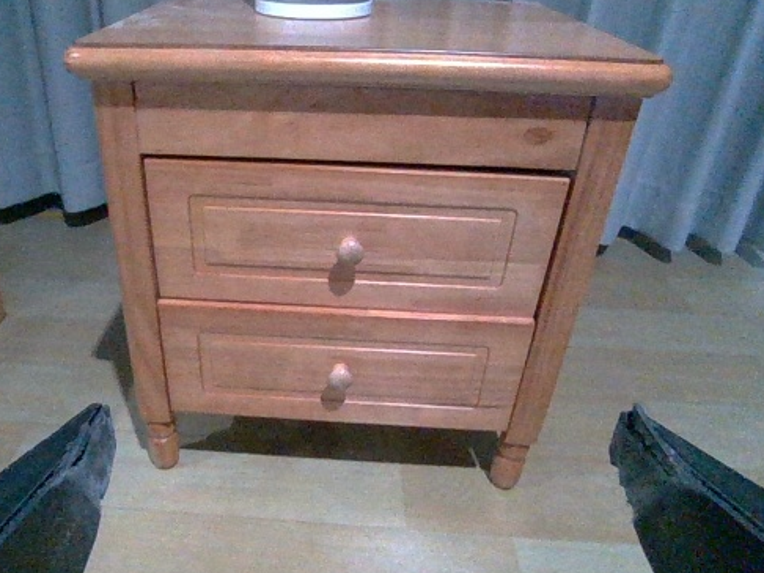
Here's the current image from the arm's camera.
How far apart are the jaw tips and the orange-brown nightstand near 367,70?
Approximately 16.4 inches.
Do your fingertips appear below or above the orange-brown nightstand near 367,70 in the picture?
Below.
